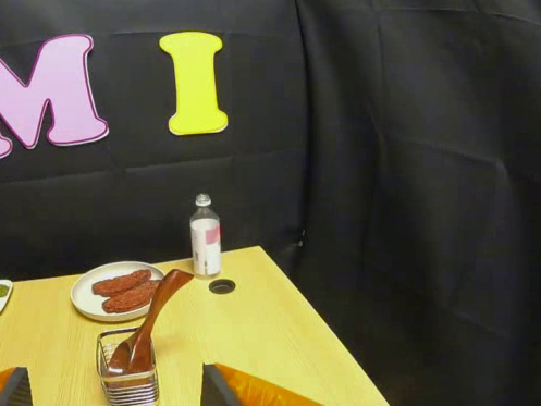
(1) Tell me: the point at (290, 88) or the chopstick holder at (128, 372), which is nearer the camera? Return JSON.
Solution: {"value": "chopstick holder at (128, 372)"}
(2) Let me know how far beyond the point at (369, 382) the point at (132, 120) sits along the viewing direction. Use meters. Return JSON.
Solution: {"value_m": 0.323}
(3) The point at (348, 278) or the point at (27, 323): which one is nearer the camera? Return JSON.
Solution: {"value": "point at (27, 323)"}
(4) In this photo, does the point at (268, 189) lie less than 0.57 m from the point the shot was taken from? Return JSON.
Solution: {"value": false}
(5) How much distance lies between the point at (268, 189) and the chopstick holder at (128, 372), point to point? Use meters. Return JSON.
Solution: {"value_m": 0.737}
